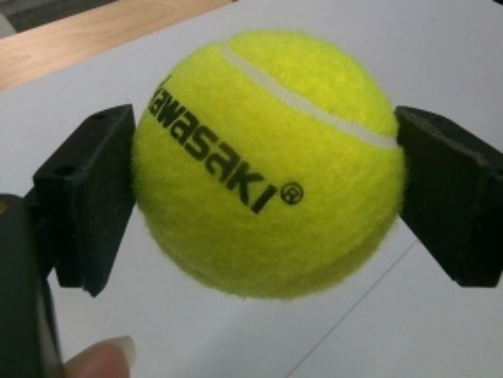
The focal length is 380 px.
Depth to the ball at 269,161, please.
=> Maybe 8.2 centimetres.
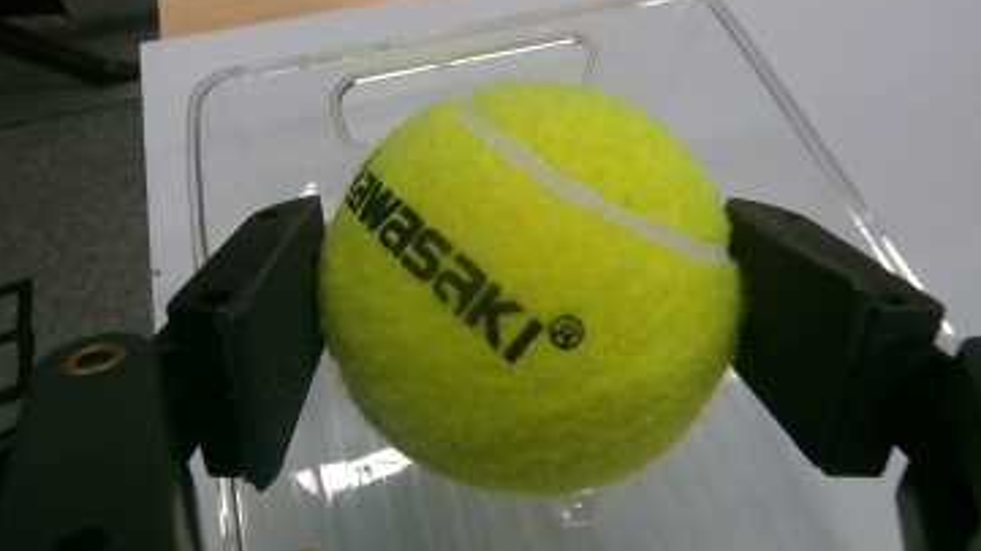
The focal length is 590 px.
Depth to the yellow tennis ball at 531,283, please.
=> Maybe 8.1 centimetres.
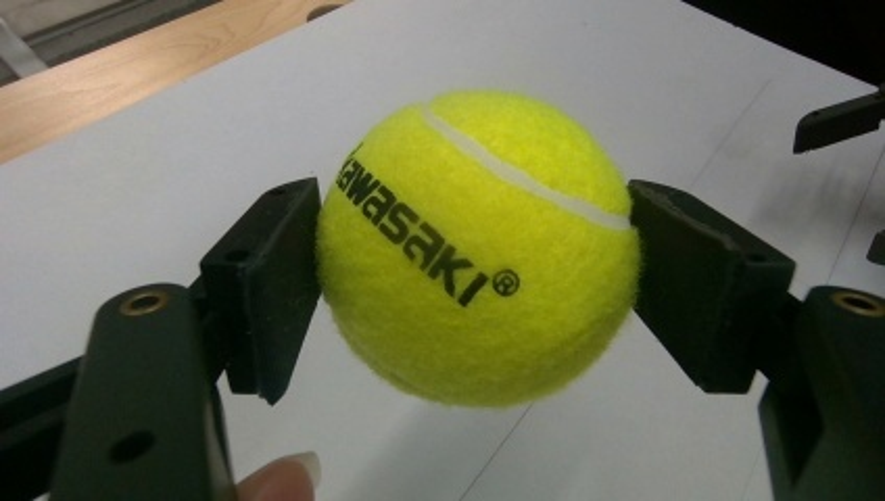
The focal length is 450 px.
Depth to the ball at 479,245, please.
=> Maybe 8.2 centimetres.
